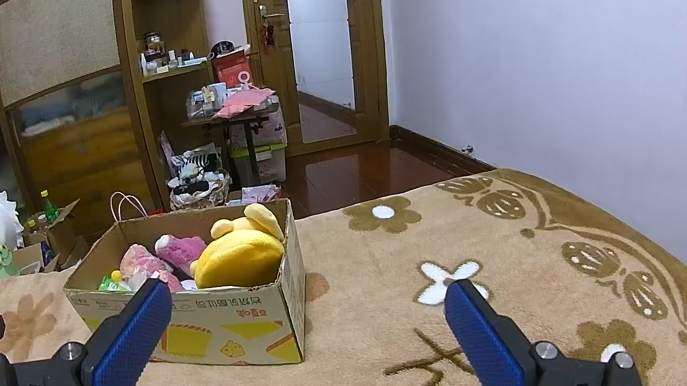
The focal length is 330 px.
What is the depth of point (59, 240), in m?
0.92
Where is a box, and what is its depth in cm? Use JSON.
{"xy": [241, 326], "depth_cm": 26.1}
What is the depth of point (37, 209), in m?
1.18
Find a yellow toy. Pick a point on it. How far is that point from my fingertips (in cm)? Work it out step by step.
Where the fingertips would meet: pixel (311, 277), depth ≈ 12.9 cm
Yellow toy: pixel (244, 255), depth ≈ 25.0 cm
Forward = object depth - fingertip depth = 25.0 - 12.9 = 12.1 cm
Right of the fingertips ≈ -5.2 cm
Down from the fingertips ≈ 1.7 cm
Total distance = √(forward² + right² + down²) = √(12.1² + (-5.2)² + 1.7²) = 13.3 cm
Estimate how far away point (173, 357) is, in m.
0.29
